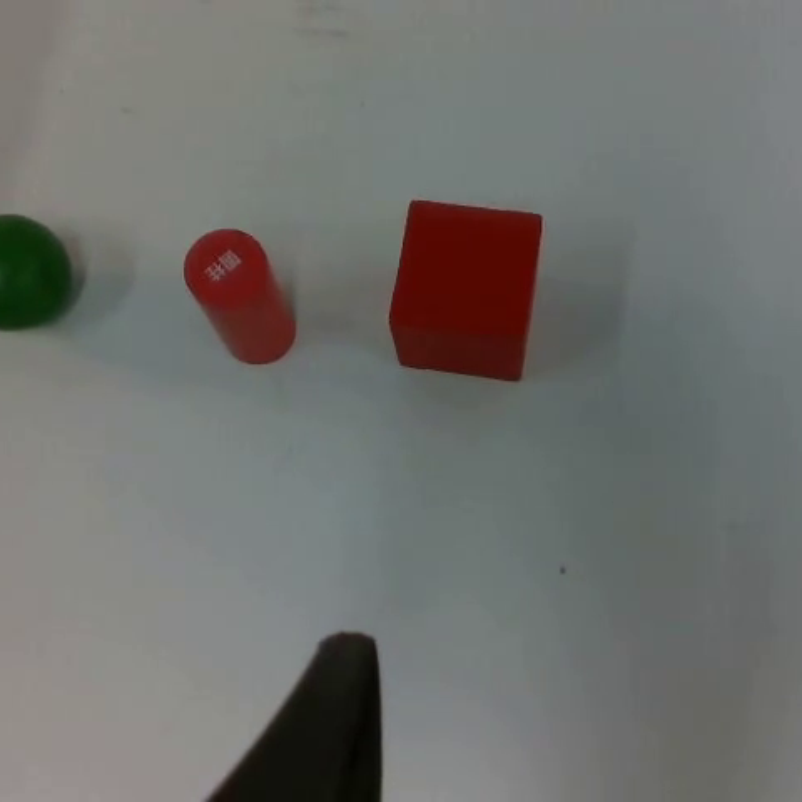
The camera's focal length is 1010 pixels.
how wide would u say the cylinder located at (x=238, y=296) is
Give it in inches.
~1.1 inches

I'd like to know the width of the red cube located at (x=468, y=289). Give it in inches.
~1.9 inches

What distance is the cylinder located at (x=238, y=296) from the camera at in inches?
~13.6 inches

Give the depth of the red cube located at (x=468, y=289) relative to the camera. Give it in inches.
~13.8 inches

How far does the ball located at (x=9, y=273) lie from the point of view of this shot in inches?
~14.9 inches

